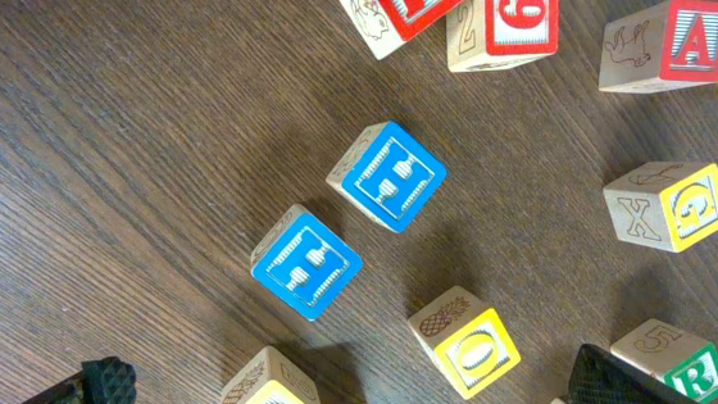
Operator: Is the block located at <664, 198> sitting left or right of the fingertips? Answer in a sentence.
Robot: To line up with the block located at <664, 198>, the gripper must shift right.
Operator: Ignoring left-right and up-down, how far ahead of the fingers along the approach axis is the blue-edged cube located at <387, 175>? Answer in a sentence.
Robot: Depth-wise, along the approach, the blue-edged cube located at <387, 175> lies in front of the fingers by 7 cm.
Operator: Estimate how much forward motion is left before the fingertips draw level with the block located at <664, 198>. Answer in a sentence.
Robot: The gripper's remaining advance to be level with the block located at <664, 198> is 9 cm.
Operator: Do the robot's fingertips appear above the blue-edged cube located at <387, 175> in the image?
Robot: No.
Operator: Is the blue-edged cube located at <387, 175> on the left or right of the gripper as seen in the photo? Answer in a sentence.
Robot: With respect to the fingers, the blue-edged cube located at <387, 175> is located on the right.
